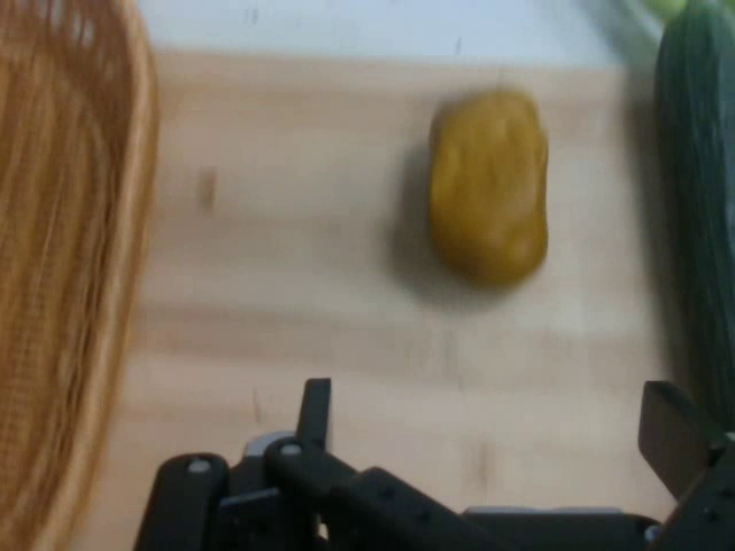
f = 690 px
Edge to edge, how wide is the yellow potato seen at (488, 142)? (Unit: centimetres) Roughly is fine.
5 centimetres
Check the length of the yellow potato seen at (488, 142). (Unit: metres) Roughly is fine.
0.09 metres
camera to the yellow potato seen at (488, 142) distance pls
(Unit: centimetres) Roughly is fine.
31 centimetres
